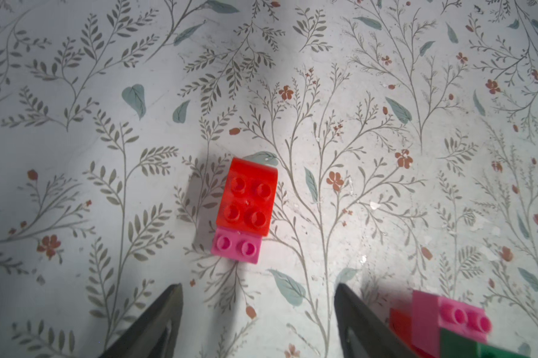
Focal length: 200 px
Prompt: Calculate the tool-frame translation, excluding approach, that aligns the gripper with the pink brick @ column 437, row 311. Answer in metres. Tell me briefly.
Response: 0.112 meters right and 0.037 meters down in the tool frame.

